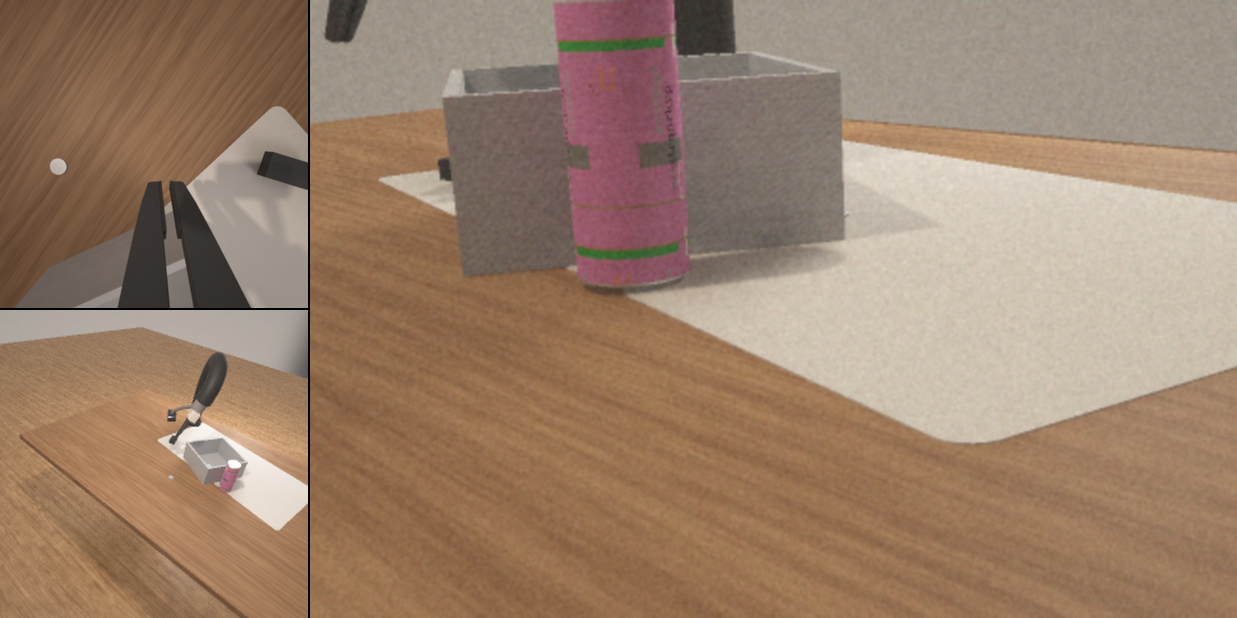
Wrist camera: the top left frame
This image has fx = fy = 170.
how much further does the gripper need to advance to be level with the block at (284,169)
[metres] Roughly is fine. ~0.08m
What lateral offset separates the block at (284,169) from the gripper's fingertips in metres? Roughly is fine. right: 0.15m
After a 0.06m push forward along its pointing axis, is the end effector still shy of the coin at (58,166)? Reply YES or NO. YES
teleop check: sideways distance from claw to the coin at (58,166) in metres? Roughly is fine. left: 0.13m
